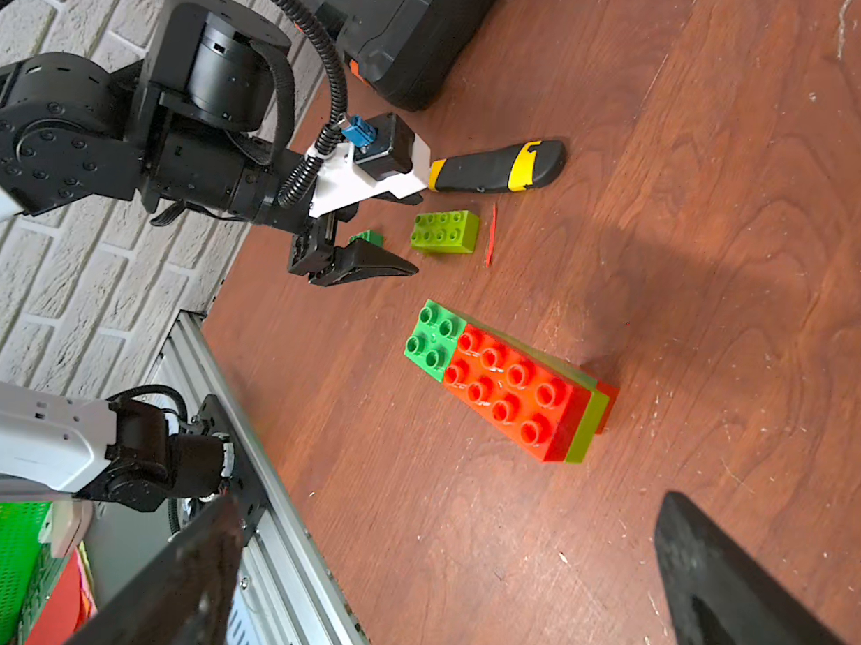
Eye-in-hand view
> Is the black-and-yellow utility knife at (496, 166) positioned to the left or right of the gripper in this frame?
right
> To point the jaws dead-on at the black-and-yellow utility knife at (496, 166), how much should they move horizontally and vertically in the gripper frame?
right: 3.6 cm / down: 3.1 cm
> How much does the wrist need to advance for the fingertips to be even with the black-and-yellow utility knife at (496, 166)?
33.3 cm
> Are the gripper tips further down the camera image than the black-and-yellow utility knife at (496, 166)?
yes
